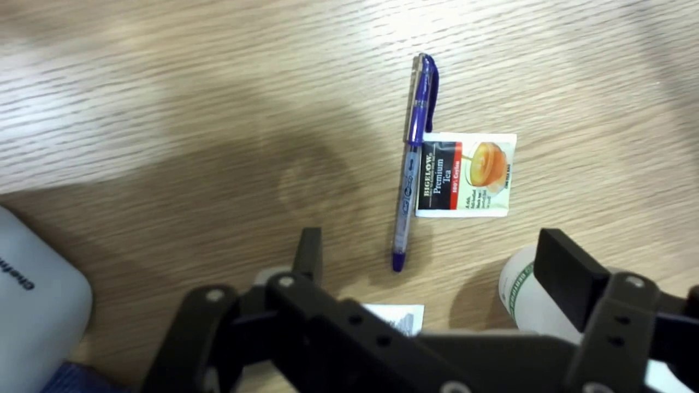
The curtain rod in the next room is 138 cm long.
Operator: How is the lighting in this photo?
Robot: The scene is brightly lit, with glare at the top and soft shadows elsewhere.
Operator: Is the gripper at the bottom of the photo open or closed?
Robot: Open
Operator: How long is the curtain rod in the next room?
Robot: The curtain rod is 138 cm long.
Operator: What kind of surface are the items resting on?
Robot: They are resting on a light surface with a wood-grain pattern.
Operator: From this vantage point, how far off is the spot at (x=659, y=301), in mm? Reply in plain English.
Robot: The spot at (x=659, y=301) sits 112 mm from the camera.
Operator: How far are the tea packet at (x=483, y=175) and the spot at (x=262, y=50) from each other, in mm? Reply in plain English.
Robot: A straight line from the tea packet at (x=483, y=175) to the spot at (x=262, y=50) would be 160 mm long.
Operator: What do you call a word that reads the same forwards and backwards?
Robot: A palindrome
